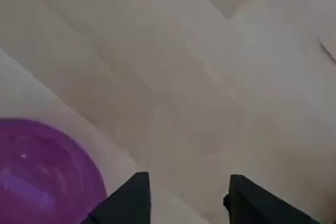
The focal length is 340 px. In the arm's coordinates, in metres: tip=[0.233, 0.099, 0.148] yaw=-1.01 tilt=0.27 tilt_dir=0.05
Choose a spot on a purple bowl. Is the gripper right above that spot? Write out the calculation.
Purple bowl: pixel (7, 187)
Going straight down, the gripper lands at: (141, 128)
Error right in the picture ≈ -0.104 m
Error up in the picture ≈ -0.043 m
Picture right, in the arm's axes = (cos(yaw), sin(yaw)) = (cos(-1.01), sin(-1.01)) = (0.532, -0.847)
Picture up, in the arm's axes = (-sin(yaw), cos(yaw)) = (0.847, 0.532)
Move = error right × picture right + error up × picture up = -0.104 × (0.532, -0.847) + (-0.043) × (0.847, 0.532) = (-0.092, 0.065) m
Target = tip + move = (0.233, 0.099) + (-0.092, 0.065) = (0.141, 0.164) m
Distance to move = √((-0.092)² + 0.065²) = 0.113 m
Lined up (within 0.02 m)? 0.113 ≥ 0.02, so no
